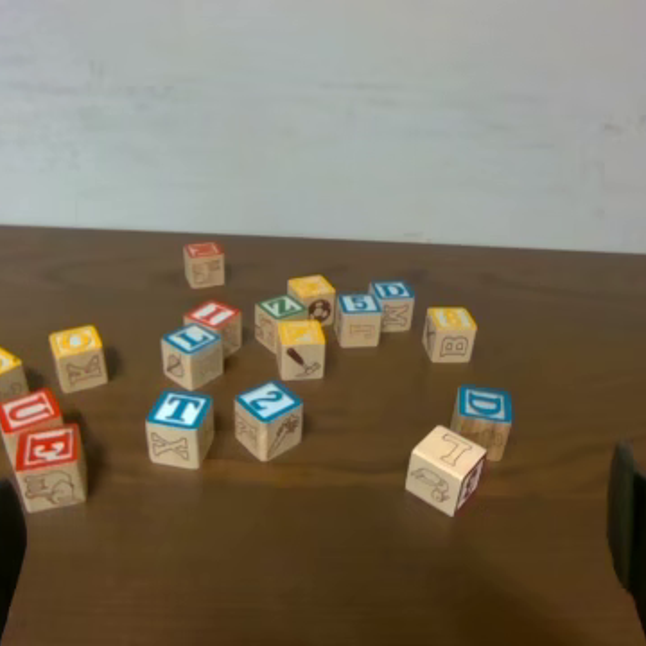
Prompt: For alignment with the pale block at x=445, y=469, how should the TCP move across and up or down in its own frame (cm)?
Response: right 6.8 centimeters; down 12.3 centimeters

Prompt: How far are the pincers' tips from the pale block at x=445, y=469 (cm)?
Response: 22.1 centimeters

